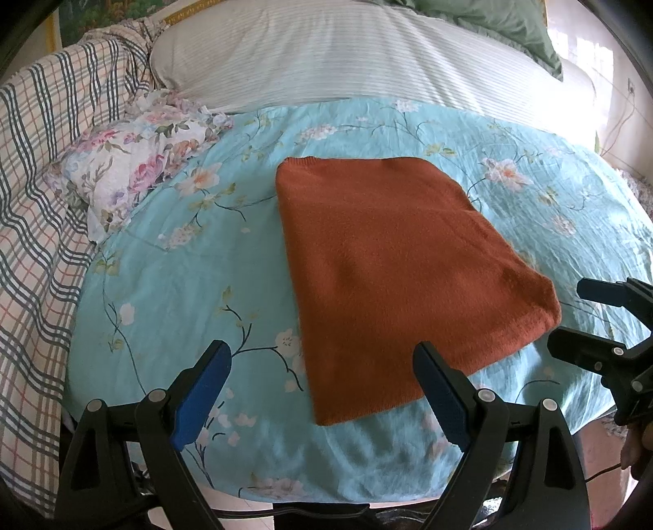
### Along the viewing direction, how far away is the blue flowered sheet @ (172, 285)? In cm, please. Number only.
26.4

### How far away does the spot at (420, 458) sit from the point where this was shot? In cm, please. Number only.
14.7

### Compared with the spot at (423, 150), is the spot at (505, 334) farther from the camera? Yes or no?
no

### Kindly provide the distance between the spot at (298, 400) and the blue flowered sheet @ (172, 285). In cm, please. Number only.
20.1

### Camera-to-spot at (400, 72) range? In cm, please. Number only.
43.2

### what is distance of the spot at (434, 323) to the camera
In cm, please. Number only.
17.7

